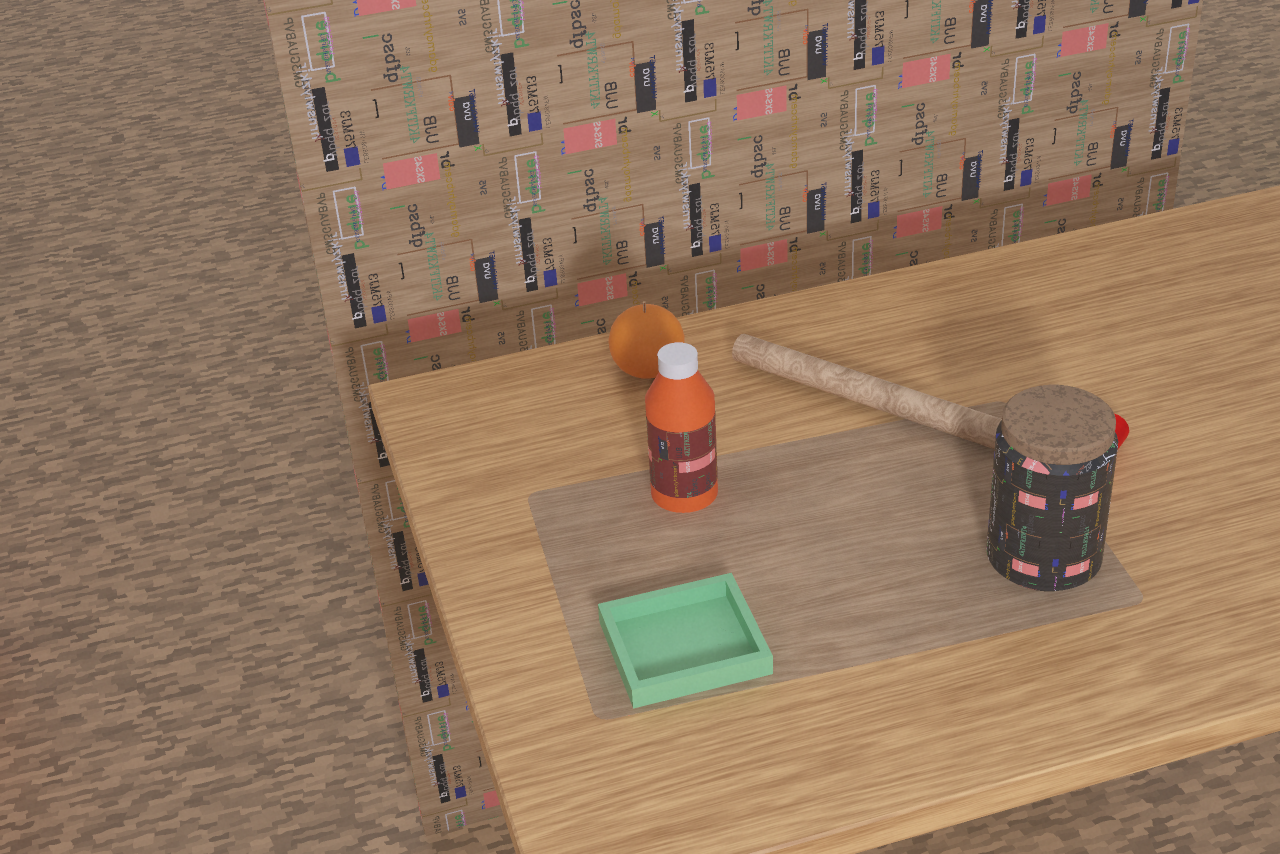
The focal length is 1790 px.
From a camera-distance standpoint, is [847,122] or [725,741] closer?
[725,741]

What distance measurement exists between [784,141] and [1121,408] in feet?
1.734

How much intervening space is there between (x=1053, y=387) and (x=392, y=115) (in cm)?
73.0

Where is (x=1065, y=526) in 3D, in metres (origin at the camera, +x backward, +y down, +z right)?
(-1.270, 0.070, 0.301)

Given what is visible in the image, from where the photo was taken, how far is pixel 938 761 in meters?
1.192

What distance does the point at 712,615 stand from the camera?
131.1 cm

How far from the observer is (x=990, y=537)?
52.20 inches

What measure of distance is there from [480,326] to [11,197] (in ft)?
7.150

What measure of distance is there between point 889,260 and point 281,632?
1.126 m

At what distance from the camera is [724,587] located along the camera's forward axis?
132.1 centimetres

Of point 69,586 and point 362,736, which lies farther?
point 69,586

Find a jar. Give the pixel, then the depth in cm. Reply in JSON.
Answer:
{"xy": [1051, 487], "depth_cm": 125.0}

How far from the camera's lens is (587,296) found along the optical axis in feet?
6.221

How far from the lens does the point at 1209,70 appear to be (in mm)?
3864

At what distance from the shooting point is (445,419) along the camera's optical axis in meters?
1.525

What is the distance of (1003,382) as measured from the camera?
5.001ft

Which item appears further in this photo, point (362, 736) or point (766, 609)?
point (362, 736)

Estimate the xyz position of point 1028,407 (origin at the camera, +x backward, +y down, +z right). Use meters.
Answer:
(-1.273, -0.014, 0.276)
